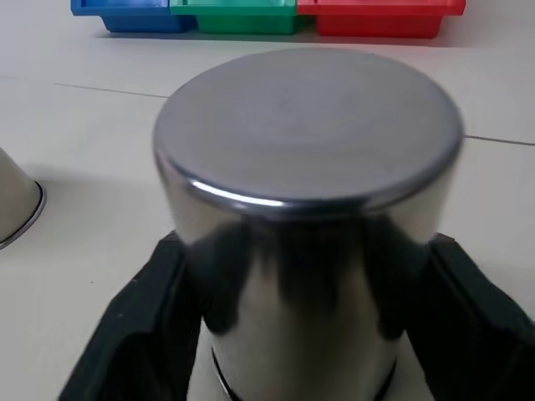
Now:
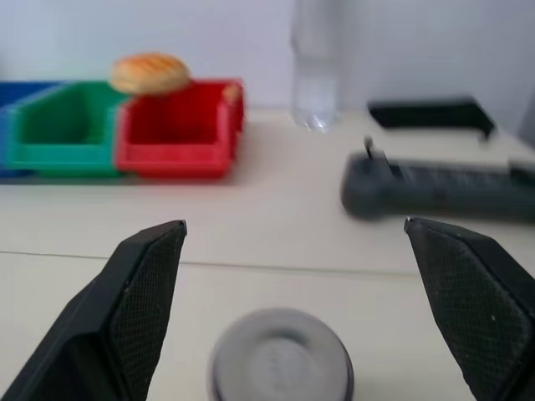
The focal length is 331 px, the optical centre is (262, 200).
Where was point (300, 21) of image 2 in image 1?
out of view
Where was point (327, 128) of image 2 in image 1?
out of view
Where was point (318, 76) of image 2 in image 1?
out of view
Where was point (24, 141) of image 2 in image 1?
out of view
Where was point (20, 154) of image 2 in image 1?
out of view
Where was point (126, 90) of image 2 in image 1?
out of view
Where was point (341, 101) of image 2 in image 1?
out of view
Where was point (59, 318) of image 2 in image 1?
on the gripper
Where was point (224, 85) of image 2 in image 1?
out of view
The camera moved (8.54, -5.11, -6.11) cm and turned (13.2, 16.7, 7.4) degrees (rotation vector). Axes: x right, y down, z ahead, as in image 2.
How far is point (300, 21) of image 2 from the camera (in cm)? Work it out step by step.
Match in image 1: out of view, so can't triangulate
Depth: about 49.5 cm
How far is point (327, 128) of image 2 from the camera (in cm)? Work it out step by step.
Match in image 1: out of view, so can't triangulate
Depth: about 51.8 cm
